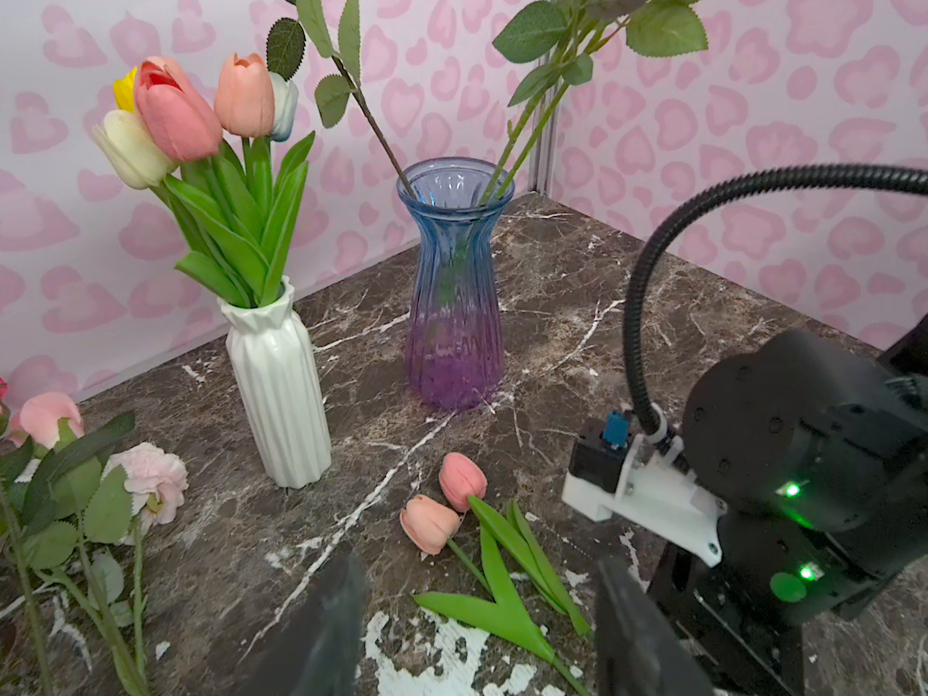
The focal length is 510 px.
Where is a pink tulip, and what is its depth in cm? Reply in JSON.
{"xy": [177, 116], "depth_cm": 24.8}
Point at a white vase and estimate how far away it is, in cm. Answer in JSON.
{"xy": [268, 342], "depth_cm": 36.7}
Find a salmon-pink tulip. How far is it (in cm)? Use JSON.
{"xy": [243, 94], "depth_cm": 29.1}
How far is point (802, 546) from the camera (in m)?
0.23
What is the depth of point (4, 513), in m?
0.37
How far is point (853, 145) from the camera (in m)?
0.62
